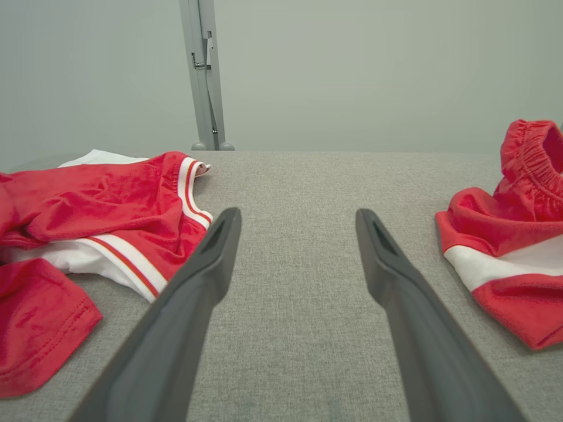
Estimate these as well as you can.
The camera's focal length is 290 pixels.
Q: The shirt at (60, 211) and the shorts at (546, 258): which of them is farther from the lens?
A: shirt
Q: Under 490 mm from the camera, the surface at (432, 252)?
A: yes
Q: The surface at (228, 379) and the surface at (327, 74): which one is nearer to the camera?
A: surface at (228, 379)
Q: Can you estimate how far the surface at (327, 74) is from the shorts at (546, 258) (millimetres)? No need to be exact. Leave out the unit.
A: 580
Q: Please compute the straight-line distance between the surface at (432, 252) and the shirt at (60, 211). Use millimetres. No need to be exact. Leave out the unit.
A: 301
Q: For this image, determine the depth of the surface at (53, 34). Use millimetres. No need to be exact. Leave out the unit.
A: 557
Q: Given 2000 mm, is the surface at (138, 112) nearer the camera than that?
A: yes
